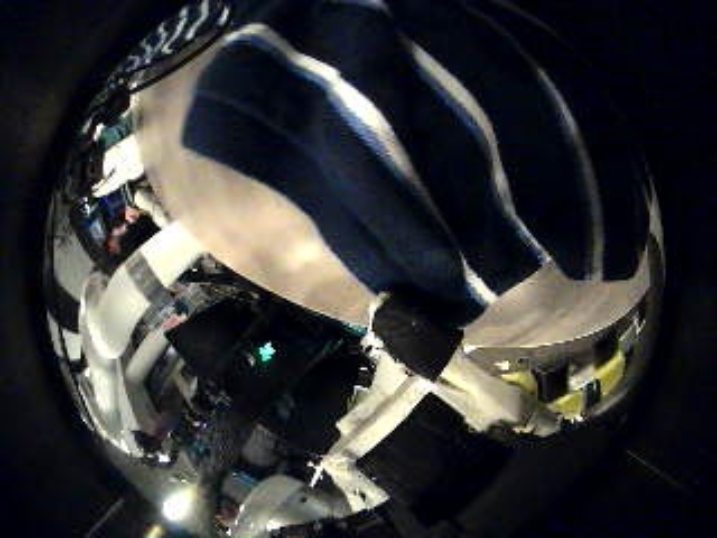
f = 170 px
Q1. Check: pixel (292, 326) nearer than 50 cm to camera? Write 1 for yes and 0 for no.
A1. 1

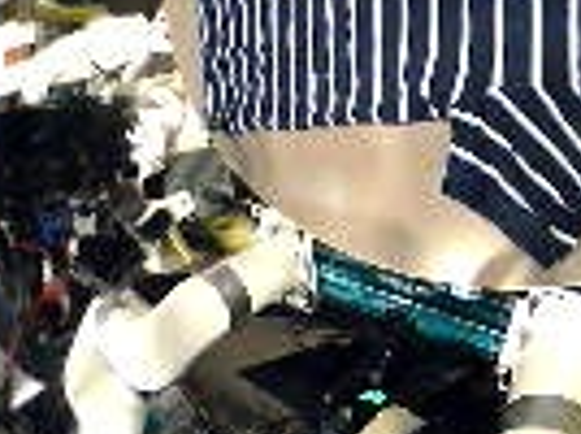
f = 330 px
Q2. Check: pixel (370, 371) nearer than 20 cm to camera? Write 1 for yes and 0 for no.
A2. 0

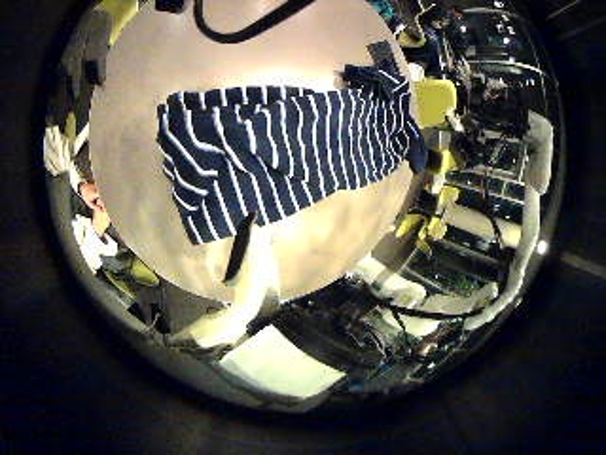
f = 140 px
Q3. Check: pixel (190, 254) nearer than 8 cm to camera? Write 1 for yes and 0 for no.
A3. 0

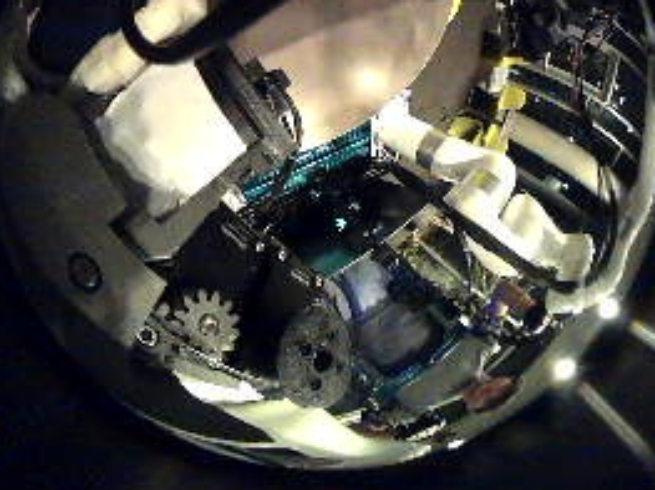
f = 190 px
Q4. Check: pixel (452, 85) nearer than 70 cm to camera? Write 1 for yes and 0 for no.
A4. 0

